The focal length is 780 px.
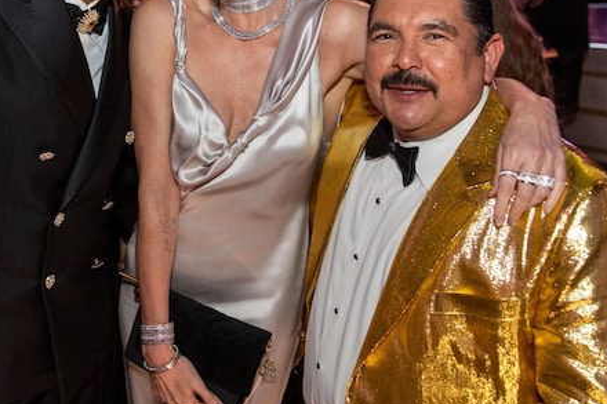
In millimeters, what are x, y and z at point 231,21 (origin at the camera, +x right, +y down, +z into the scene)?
(-173, -434, 1835)

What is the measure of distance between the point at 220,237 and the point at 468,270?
647 millimetres

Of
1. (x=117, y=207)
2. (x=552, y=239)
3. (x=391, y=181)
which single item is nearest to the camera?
(x=552, y=239)

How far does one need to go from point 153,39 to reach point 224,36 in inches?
6.9

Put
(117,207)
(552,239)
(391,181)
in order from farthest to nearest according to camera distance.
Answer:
(117,207), (391,181), (552,239)

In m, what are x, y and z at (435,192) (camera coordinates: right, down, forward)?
(0.25, -0.02, 1.54)

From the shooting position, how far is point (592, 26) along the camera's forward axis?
781cm

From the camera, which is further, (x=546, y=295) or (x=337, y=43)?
(x=337, y=43)

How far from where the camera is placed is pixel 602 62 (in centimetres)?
645

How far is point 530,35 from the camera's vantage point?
276 cm

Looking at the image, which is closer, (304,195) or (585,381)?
(585,381)

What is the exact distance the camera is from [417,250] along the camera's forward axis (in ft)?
4.98

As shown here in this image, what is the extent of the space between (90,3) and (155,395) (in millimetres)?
996

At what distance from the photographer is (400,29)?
4.92 ft

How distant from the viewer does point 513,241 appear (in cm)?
144

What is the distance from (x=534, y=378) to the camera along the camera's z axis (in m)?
1.51

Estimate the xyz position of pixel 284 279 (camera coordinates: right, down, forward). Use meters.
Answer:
(-0.05, 0.19, 1.95)

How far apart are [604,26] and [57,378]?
719cm

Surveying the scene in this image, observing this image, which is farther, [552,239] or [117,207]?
[117,207]

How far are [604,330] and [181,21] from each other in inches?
42.9

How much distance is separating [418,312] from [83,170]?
2.50 feet

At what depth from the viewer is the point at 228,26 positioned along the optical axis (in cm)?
183

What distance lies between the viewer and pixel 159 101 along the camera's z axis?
69.1 inches
